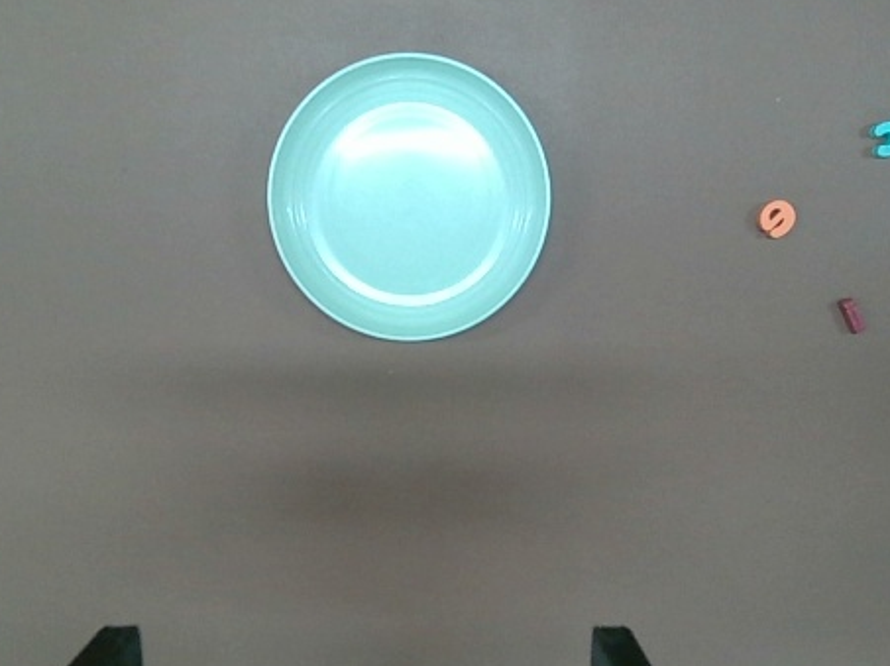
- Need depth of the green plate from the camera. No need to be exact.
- Approximately 55 cm.
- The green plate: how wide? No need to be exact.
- Approximately 20 cm.
